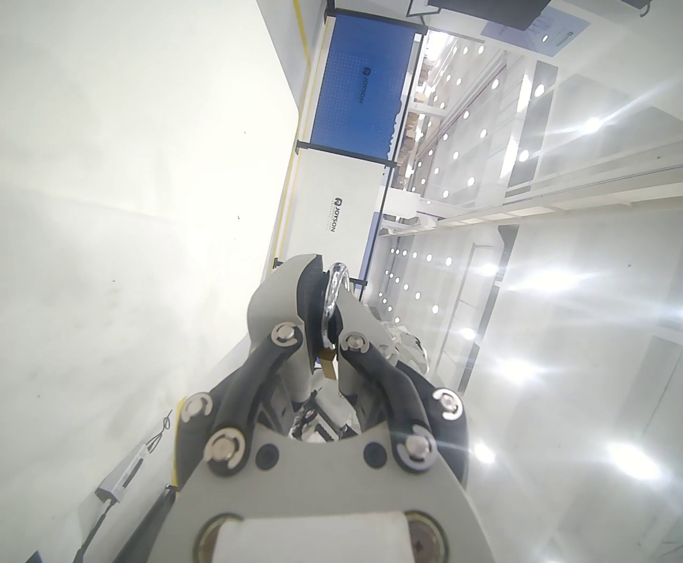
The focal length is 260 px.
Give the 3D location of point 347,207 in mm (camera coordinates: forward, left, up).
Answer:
(3072, -194, 902)

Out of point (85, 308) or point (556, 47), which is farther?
point (556, 47)

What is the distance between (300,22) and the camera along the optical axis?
6.906 ft

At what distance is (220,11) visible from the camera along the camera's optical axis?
249 mm

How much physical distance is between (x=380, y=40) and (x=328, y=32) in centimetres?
59.3

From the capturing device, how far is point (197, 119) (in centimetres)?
27.1

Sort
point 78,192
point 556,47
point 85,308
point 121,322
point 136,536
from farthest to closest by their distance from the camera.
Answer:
point 556,47, point 136,536, point 121,322, point 85,308, point 78,192

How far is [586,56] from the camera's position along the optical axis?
2237 millimetres

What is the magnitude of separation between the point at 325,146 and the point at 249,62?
2.923 meters

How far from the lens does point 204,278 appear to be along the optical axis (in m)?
0.384

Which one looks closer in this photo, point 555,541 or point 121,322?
point 121,322

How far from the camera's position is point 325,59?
276.0cm

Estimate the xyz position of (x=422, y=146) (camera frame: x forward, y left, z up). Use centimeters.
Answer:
(713.2, -259.5, 385.8)

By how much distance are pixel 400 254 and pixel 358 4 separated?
6.027m

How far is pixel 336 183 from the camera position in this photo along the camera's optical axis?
3.037 metres

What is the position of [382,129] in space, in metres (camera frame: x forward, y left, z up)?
(2.857, -0.583, 1.739)

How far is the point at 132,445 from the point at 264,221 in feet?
1.559

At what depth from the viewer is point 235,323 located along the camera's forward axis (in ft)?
1.962

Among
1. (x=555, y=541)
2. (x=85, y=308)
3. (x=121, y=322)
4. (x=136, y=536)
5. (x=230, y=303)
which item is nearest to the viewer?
(x=85, y=308)

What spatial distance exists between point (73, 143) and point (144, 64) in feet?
0.299

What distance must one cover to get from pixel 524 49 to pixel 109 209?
3.950 metres

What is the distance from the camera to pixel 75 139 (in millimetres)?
156

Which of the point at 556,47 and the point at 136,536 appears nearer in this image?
the point at 136,536
